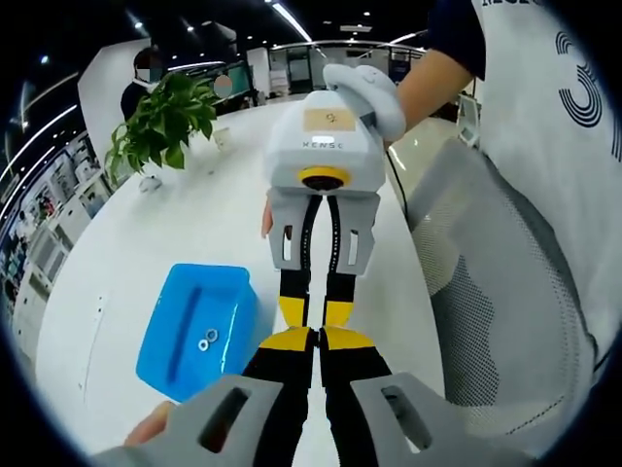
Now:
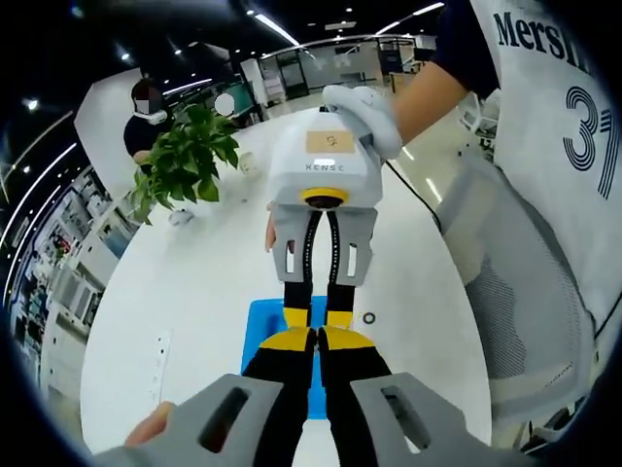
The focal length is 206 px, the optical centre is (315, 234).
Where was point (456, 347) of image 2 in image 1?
[406, 367]
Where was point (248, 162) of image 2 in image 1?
[223, 137]
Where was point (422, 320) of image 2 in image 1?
[365, 324]
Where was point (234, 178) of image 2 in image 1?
[211, 153]
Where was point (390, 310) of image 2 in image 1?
hidden
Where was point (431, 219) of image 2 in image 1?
[403, 215]
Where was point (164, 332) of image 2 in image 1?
[106, 291]
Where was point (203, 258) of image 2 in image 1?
[156, 224]
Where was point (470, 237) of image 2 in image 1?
[443, 237]
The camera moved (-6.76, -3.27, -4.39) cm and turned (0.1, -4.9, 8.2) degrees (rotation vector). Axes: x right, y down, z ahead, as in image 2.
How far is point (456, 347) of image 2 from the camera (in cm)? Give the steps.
Same point in image 1: (406, 367)
Lens distortion: too large to triangulate
Depth ≈ 21.0 cm
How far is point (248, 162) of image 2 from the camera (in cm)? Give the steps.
Same point in image 1: (223, 137)
Lens distortion: too large to triangulate
Depth ≈ 69.2 cm
